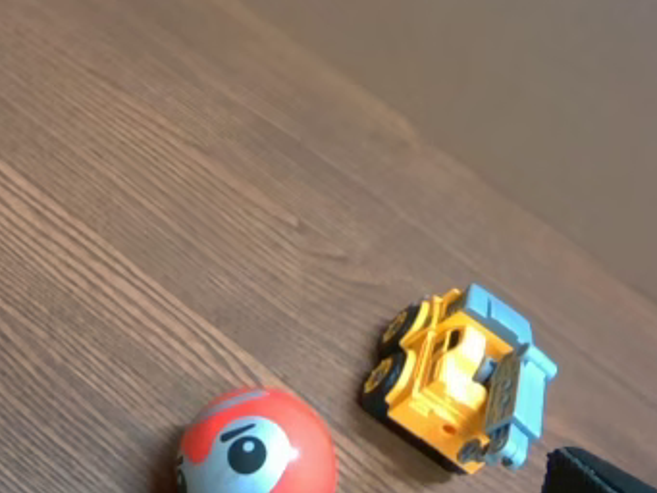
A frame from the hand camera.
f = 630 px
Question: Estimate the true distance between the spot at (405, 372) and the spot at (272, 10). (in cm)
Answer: 41.8 centimetres

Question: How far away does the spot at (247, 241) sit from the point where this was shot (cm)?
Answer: 36.5 centimetres

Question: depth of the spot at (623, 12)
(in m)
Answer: 0.521 metres

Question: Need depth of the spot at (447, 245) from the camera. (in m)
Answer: 0.490 metres

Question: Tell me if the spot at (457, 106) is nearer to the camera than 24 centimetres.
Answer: no

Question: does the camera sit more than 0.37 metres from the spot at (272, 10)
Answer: yes

